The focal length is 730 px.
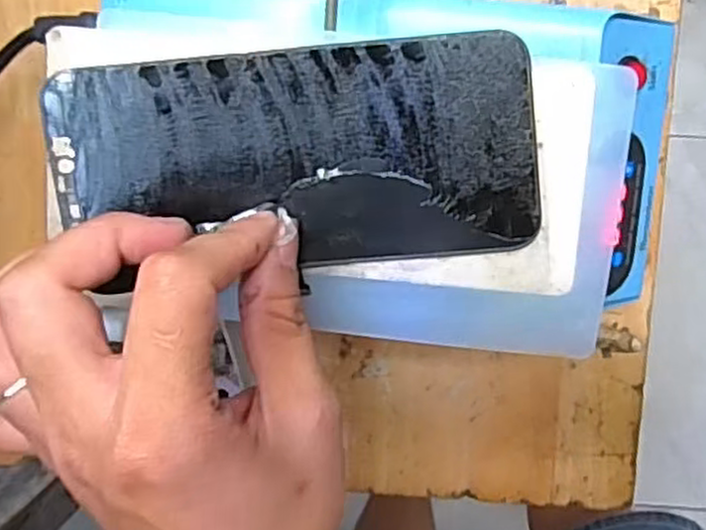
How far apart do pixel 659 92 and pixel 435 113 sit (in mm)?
139

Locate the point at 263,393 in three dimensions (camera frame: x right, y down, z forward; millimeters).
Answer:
(-26, 38, 239)

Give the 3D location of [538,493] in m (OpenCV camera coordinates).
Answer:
(0.109, 0.128, 0.425)

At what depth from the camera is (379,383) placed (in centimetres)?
42.3

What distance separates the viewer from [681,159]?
3.352ft

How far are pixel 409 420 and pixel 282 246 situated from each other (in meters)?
0.21

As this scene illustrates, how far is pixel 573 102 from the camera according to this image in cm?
23.5

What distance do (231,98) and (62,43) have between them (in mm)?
63

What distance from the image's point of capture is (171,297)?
20.7 cm

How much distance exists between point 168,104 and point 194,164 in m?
0.02

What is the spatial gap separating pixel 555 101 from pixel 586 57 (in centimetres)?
5.6

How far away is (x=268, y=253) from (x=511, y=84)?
98 mm

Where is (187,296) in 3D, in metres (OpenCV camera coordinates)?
(-0.043, 0.007, 0.209)

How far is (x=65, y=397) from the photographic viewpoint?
217 millimetres

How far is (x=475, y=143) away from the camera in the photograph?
24.0 centimetres

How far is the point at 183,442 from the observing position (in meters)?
0.21

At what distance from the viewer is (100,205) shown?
25.1 cm

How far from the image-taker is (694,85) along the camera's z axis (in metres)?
1.00
